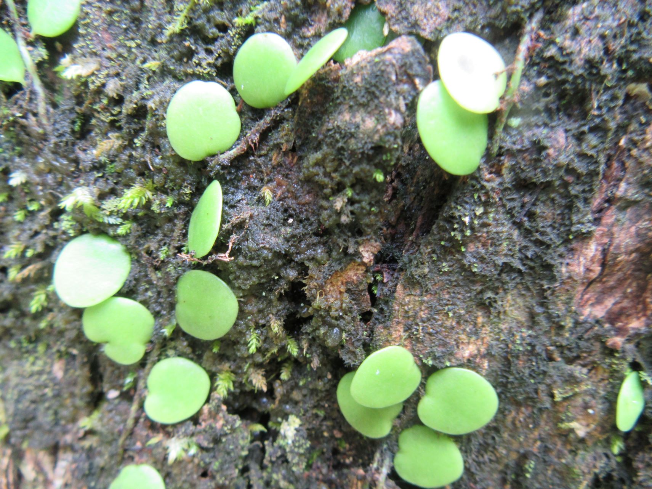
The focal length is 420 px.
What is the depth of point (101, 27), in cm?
6.6
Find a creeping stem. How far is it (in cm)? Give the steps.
Location: (515, 77)
Endpoints: (490, 154), (537, 11)
Apparent size = sqrt((537 - 490)**2 + (154 - 11)**2) = 151 px
Physical size ~ 1.9 cm
Depth = focal length * physical size / apparent size = 420 * 1.9 / 151 = 5.3 cm
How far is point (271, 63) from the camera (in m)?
0.057
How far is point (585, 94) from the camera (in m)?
0.053
